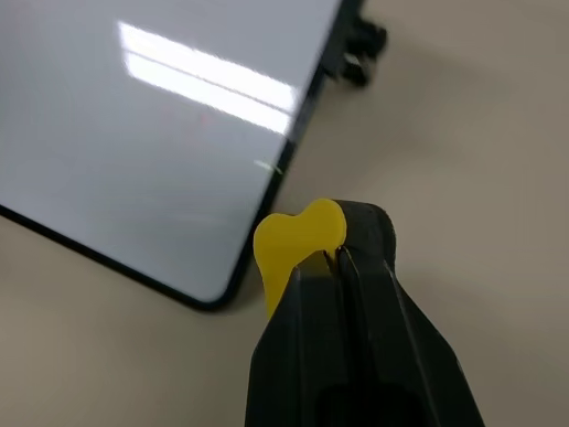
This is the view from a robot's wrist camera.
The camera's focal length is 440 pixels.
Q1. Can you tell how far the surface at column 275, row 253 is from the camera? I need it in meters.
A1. 0.111

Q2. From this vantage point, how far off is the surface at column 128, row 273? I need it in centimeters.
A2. 19.8

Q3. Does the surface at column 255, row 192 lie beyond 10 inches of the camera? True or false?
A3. false

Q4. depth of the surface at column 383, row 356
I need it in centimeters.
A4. 6.2

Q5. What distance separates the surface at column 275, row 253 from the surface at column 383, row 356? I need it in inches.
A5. 2.1

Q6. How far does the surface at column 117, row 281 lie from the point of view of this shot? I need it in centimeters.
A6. 19.7

